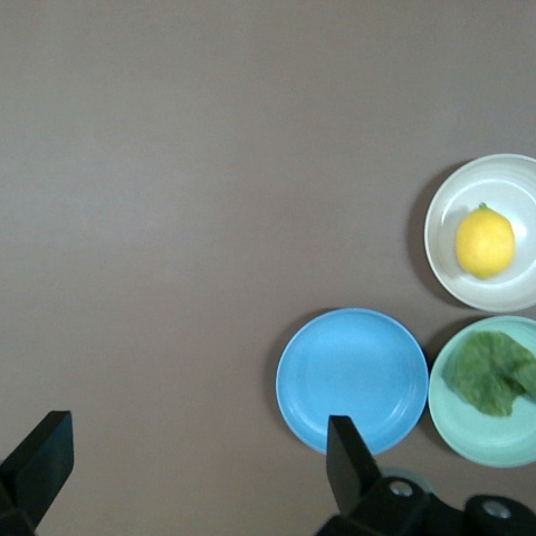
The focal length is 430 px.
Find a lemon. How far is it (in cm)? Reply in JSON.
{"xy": [484, 237], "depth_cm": 50.4}
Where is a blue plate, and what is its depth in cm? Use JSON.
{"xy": [352, 363], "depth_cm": 57.9}
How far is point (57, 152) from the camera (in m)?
0.57
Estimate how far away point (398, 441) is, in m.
0.56
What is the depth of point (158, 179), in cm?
57.3
